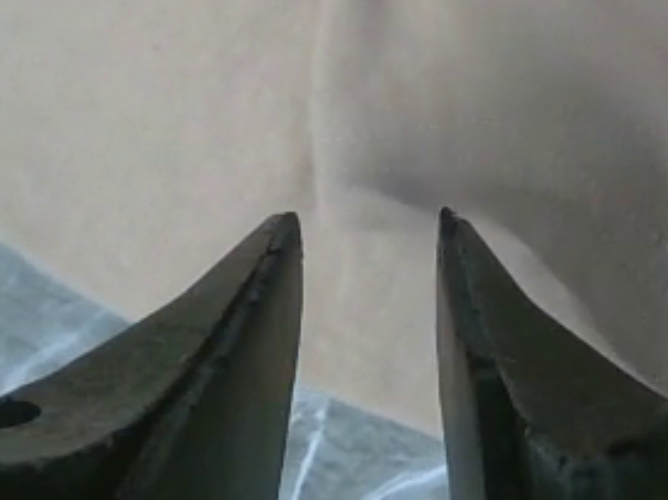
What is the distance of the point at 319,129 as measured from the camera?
0.178m

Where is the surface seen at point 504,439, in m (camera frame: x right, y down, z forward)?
(0.012, 0.013, 0.069)

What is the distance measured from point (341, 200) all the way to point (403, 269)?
21mm

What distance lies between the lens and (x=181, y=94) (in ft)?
0.614

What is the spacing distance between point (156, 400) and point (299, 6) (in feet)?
0.335

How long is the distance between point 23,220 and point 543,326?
0.151m

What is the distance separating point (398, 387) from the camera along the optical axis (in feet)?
0.718

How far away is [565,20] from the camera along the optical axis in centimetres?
15.4

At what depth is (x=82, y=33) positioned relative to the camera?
184mm

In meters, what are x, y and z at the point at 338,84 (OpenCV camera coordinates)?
(0.001, -0.029, 0.170)

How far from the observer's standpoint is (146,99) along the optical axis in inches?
7.47

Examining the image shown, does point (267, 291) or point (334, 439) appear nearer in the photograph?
point (267, 291)

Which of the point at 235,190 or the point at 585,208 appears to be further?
the point at 235,190

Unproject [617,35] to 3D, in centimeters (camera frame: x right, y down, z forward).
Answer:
(4.6, -3.5, 15.3)

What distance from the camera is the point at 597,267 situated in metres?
0.182

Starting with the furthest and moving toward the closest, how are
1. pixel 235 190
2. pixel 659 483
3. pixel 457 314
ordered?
pixel 235 190 > pixel 457 314 > pixel 659 483

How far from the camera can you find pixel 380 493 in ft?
0.794

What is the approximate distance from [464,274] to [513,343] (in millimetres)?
23

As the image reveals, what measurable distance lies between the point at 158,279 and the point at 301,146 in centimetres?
5.2

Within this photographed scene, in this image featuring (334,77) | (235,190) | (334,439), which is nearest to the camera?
(334,77)

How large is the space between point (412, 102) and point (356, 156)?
15 mm

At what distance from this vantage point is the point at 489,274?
0.381 ft
